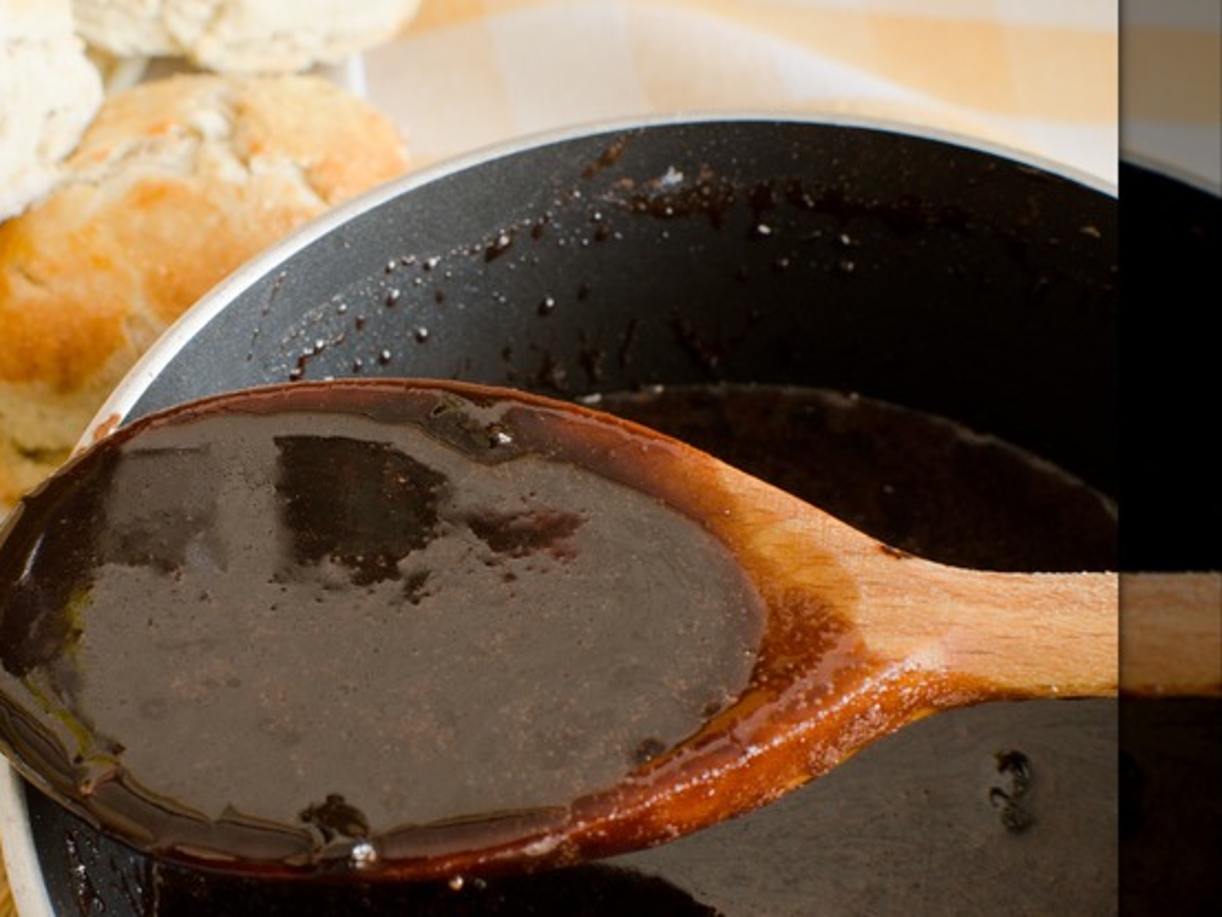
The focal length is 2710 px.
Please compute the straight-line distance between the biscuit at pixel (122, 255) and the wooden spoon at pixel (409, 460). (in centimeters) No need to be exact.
11cm
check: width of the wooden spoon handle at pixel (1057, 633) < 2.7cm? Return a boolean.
true
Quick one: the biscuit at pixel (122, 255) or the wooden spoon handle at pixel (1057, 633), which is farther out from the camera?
the biscuit
